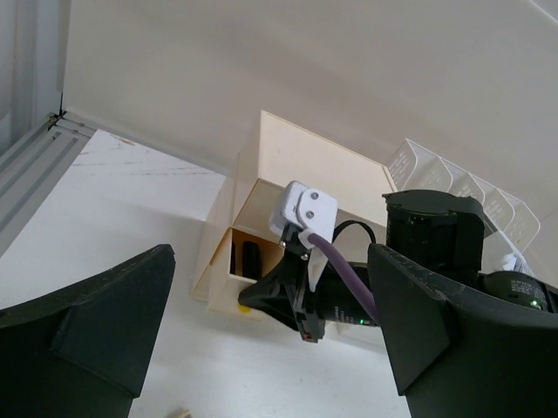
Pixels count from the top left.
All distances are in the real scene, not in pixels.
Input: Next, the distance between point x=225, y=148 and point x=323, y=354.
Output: Going straight from point x=225, y=148 to point x=323, y=354 covers 45.7 cm.
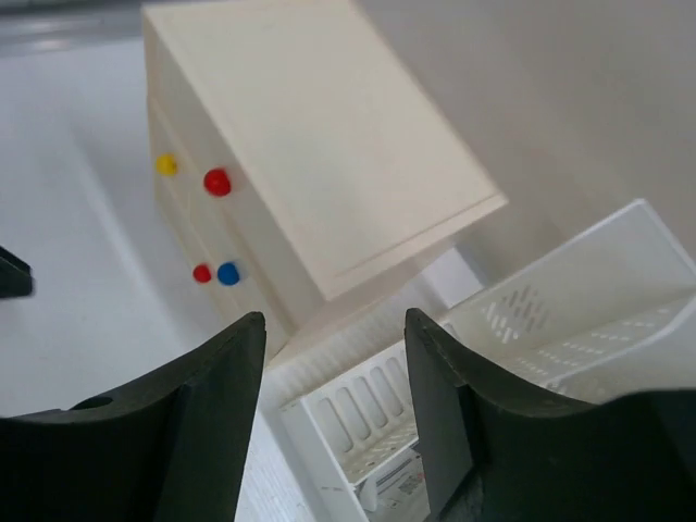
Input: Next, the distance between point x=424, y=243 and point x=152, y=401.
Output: Going straight from point x=424, y=243 to point x=152, y=401 covers 22.1 cm.
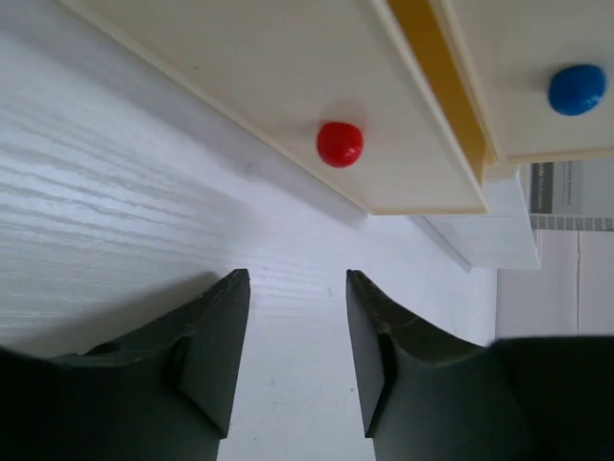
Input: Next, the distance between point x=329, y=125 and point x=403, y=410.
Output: Going straight from point x=329, y=125 to point x=403, y=410 covers 11.0 cm.
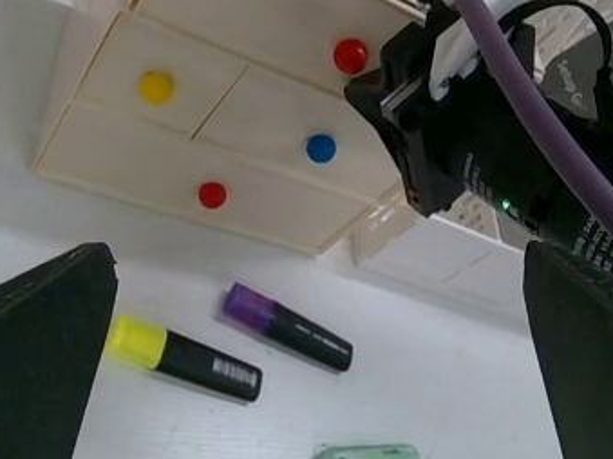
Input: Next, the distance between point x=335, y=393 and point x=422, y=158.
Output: Going straight from point x=335, y=393 to point x=422, y=158 covers 26.8 cm.
